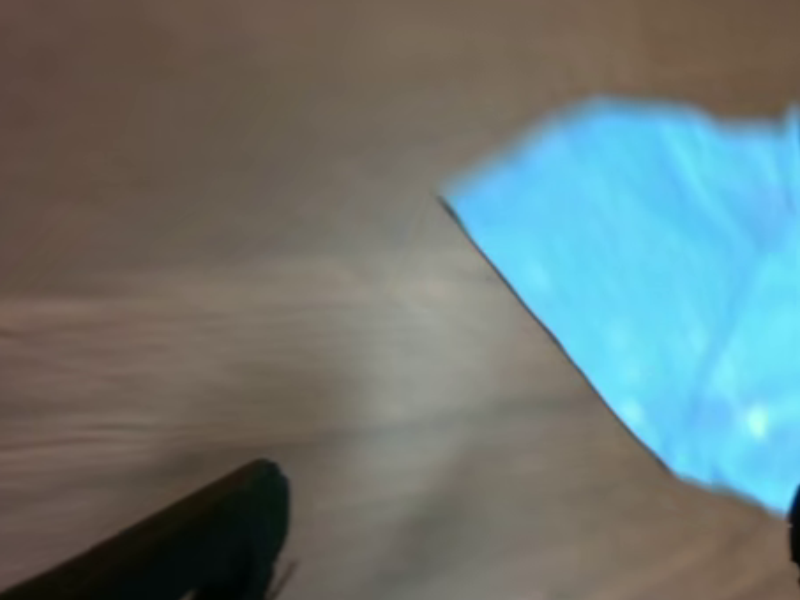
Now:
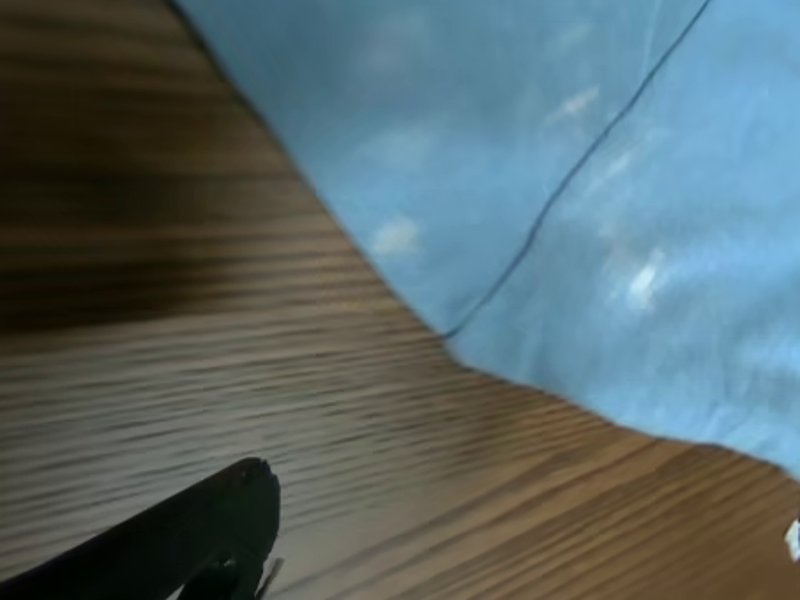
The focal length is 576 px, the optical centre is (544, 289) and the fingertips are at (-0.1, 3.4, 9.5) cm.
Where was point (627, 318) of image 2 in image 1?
[756, 443]
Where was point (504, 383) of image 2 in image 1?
[698, 490]
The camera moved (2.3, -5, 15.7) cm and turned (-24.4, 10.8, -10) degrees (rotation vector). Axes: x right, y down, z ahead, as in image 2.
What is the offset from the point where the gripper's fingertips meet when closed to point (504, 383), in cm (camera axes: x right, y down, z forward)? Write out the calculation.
Same point in image 1: (698, 490)
Lens distortion: small
Without the rotation = (698, 490) rotated by (24.4, -10.8, 10) degrees = (566, 248)
Shift in y = 248 - 383 = -135 px
Pixels from centre = 248 - 289 = -41 px
Depth = (focal length * move down - pixels from centre * move ahead) / shift = (576 * (-5) - (-41) * 15.7) / (-135) = (-2880 - (-643.7)) / (-135) = -2236.3 / (-135) = 16.6 cm
Right of the camera = (x - centre x) * depth / focal length = (504 - 544) * 16.6 / 576 = -1.2 cm
Down from the camera = (y - centre y) * depth / focal length = (383 - 289) * 16.6 / 576 = 2.7 cm
Offset = (right, down, depth) - fingertips = (-1.2, 2.7, 16.6) - (-0.1, 3.4, 9.5) = (-1.1, -0.7, 7.1) cm
Between the fingers? no
